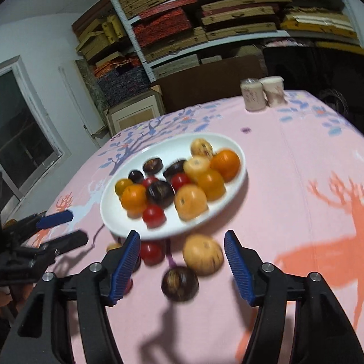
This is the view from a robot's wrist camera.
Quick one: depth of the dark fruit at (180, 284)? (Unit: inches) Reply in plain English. In camera coordinates, the dark fruit at (180, 284) has a depth of 6.1 in.
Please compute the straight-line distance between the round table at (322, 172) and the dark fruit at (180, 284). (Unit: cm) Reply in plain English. The distance from the round table at (322, 172) to the dark fruit at (180, 284) is 25.0 cm.
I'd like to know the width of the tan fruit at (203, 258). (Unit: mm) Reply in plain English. Width-wise, the tan fruit at (203, 258) comes in at 39 mm.
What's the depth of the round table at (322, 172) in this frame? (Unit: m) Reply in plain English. Along the camera's viewing axis, the round table at (322, 172) is 0.199 m out.
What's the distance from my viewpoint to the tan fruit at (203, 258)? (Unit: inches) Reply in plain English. Looking through the camera, the tan fruit at (203, 258) is about 6.1 in away.
